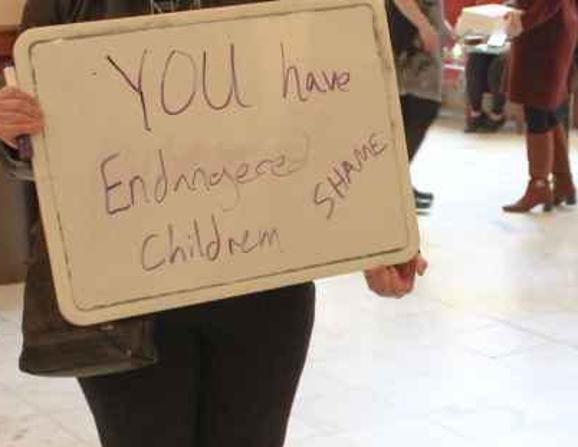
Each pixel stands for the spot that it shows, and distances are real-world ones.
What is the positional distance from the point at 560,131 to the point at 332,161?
16.8 ft

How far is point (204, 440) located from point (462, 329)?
298 centimetres

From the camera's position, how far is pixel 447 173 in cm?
851

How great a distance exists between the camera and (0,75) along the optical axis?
6.40 meters

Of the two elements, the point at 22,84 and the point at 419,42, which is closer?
the point at 22,84

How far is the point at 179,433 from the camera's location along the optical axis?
239cm

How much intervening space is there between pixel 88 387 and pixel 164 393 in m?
0.13

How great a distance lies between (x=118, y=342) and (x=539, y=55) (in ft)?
16.3

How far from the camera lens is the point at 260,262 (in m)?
2.31

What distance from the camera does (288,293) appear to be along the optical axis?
2412mm

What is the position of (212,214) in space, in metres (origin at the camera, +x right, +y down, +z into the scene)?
(-0.11, -0.01, 2.29)

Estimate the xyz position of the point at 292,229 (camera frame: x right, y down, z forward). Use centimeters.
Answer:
(1, 1, 233)

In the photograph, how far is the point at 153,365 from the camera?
235 cm

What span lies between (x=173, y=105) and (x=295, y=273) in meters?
0.30

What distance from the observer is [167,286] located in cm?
226

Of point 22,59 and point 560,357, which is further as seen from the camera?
point 560,357

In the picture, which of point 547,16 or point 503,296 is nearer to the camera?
point 503,296

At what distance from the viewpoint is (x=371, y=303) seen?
5.74 m

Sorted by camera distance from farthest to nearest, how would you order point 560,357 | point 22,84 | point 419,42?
point 419,42, point 560,357, point 22,84

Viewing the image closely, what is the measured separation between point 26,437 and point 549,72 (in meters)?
3.42

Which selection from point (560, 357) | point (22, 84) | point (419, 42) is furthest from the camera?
point (419, 42)

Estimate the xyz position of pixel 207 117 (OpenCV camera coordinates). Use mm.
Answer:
(-116, -153, 2299)

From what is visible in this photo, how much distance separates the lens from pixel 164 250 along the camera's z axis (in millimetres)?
2266
